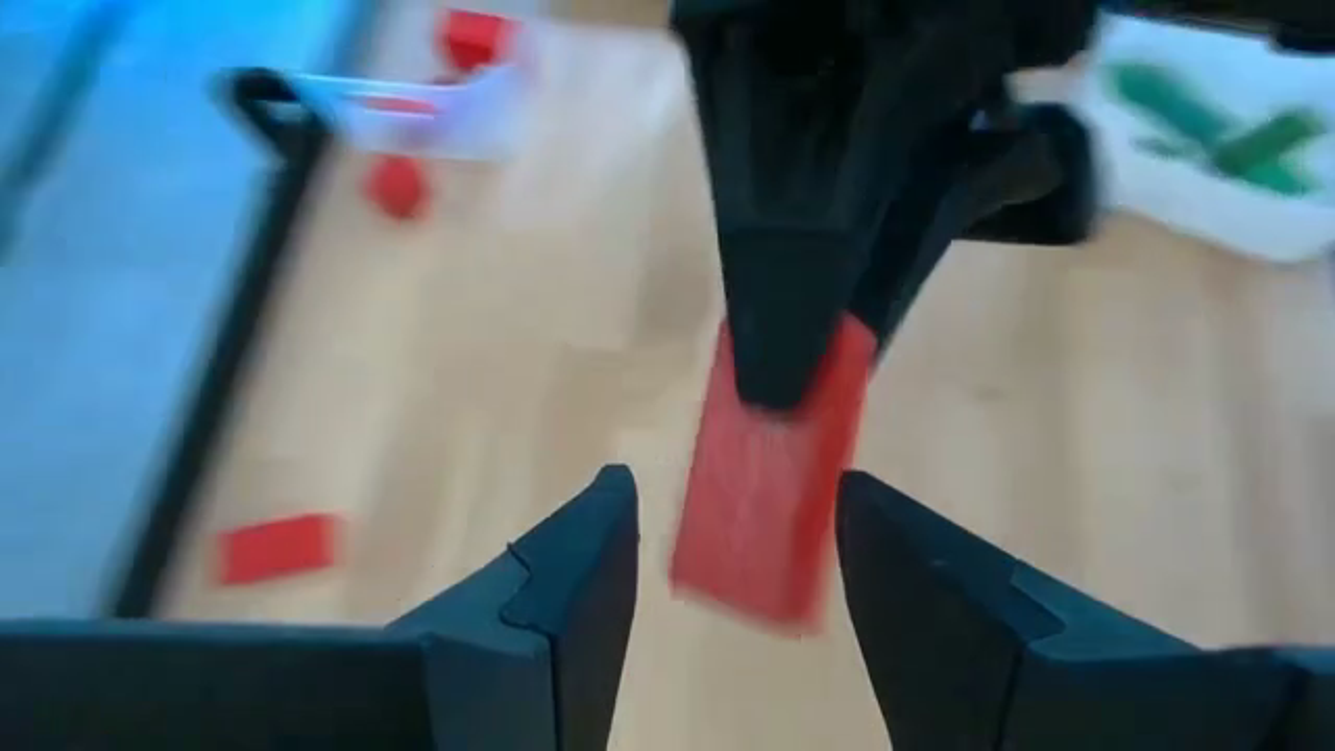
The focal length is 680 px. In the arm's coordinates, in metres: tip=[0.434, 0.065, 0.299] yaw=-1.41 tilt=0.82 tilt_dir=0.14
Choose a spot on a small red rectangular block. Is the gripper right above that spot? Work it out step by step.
Small red rectangular block: pixel (772, 457)
Going straight down, the gripper lands at: (687, 659)
Error right in the image ≈ 0.009 m
Error up in the image ≈ 0.015 m
Image right, in the arm's axes = (cos(yaw), sin(yaw)) = (cos(-1.41), sin(-1.41)) = (0.160, -0.987)
Image up, in the arm's axes = (-sin(yaw), cos(yaw)) = (0.987, 0.160)
Move = error right × image right + error up × image up = 0.009 × (0.160, -0.987) + 0.015 × (0.987, 0.160) = (0.016, -0.006) m
Target = tip + move = (0.434, 0.065) + (0.016, -0.006) = (0.450, 0.059) m
Distance to move = √(0.016² + (-0.006)²) = 0.017 m
Lined up (within 0.02 m)? 0.017 < 0.02, so yes
